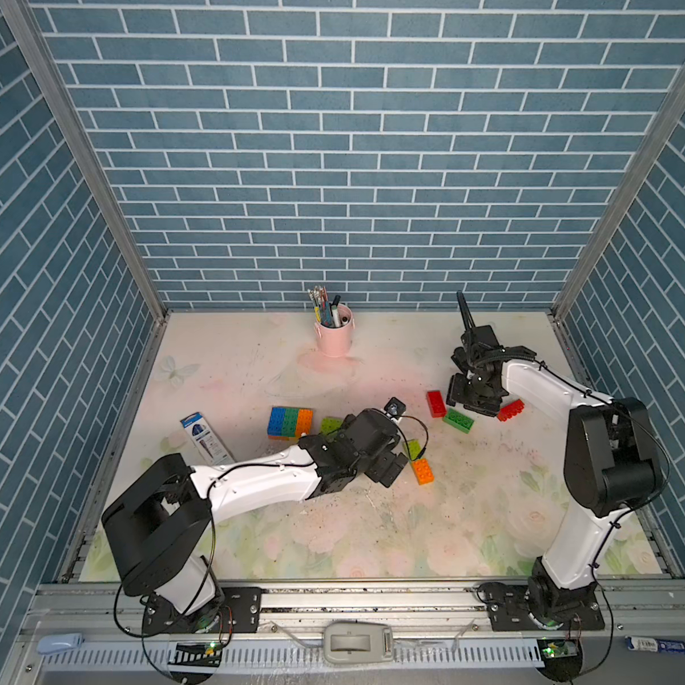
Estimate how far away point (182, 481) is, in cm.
47.4
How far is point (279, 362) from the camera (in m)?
1.11
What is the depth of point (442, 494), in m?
0.90
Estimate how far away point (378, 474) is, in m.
0.76
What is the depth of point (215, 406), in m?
1.04
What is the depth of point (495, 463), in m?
0.95
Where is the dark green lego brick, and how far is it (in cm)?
(291, 415), 96.9 cm
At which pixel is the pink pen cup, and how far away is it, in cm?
(335, 342), 107.7 cm
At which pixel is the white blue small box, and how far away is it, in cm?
(206, 439), 95.3 cm
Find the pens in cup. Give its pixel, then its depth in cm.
(325, 312), 103.6 cm
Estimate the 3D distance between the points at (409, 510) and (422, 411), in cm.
24.3
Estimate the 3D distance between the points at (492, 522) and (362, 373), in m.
0.46
